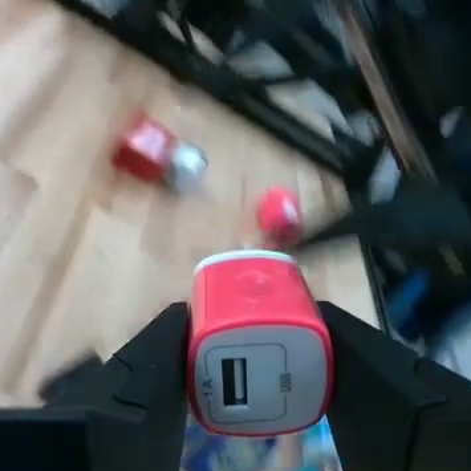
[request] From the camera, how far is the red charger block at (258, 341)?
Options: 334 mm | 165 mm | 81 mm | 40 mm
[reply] 81 mm
